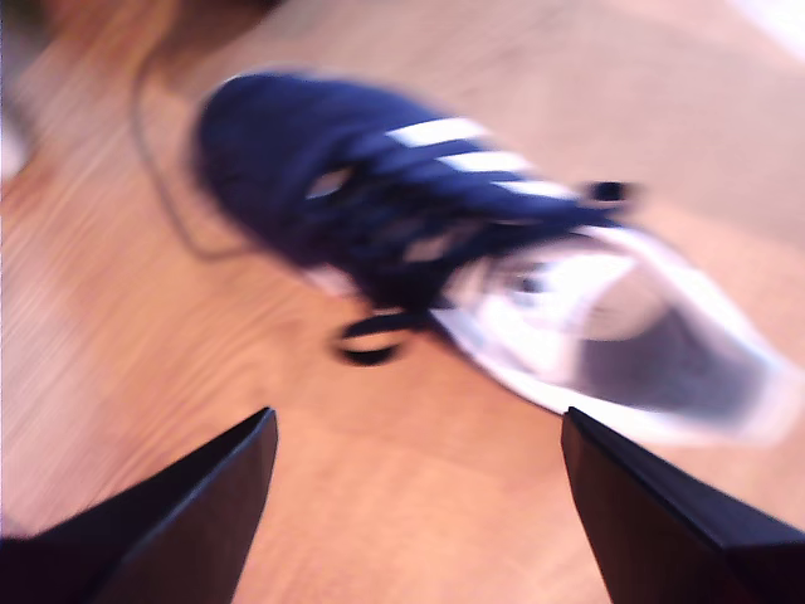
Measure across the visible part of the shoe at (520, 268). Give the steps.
Actual span ≈ 30.0 cm
Opposite edges: (197, 160), (777, 354)
Span in the image = √((777 - 197)² + (354 - 160)²) = 612 px
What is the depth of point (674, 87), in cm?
29.4
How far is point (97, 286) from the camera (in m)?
0.293
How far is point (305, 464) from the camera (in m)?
0.295
